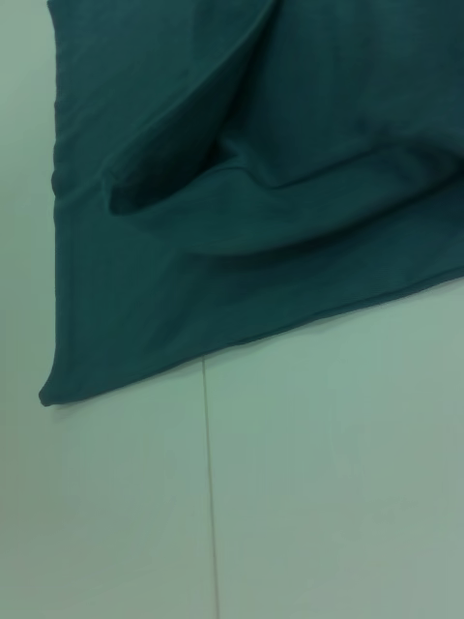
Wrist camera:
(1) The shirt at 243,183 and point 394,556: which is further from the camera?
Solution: the shirt at 243,183
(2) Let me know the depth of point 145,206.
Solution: 0.316 m
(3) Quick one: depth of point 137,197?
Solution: 0.314 m
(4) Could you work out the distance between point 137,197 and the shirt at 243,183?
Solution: 0.057 m
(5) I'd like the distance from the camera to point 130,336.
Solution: 0.394 m
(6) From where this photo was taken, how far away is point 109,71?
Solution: 0.468 m
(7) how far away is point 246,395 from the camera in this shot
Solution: 0.305 m
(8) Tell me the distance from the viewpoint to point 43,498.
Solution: 0.466 m
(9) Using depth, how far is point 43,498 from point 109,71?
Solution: 0.339 m
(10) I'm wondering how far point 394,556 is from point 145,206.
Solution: 0.206 m
